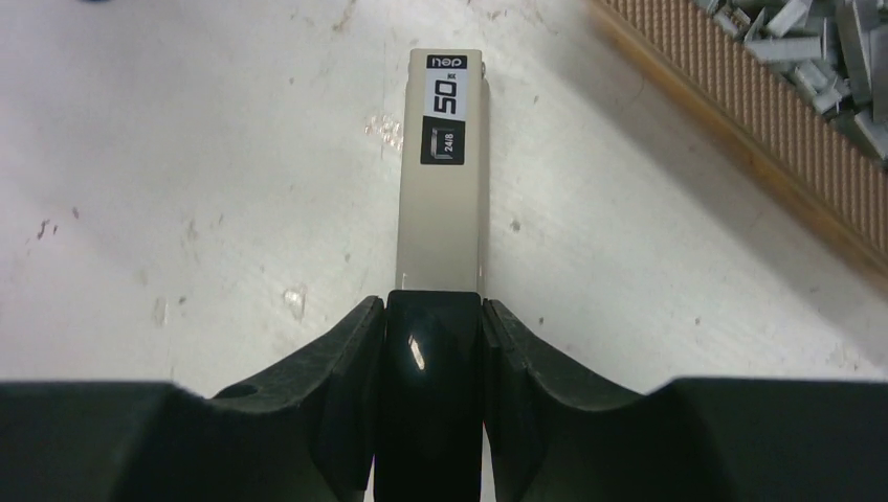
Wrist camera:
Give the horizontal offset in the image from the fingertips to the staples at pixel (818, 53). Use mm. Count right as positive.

+136

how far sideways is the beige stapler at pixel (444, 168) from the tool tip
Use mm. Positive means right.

+4

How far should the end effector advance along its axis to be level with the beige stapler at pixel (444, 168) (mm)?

31

